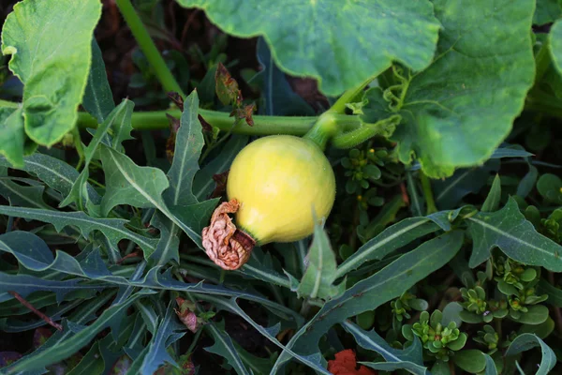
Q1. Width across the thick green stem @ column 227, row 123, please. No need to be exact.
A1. 1 centimetre

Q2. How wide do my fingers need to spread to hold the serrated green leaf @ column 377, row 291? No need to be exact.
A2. 2 centimetres

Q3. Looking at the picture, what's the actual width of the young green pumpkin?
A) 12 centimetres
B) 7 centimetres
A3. B

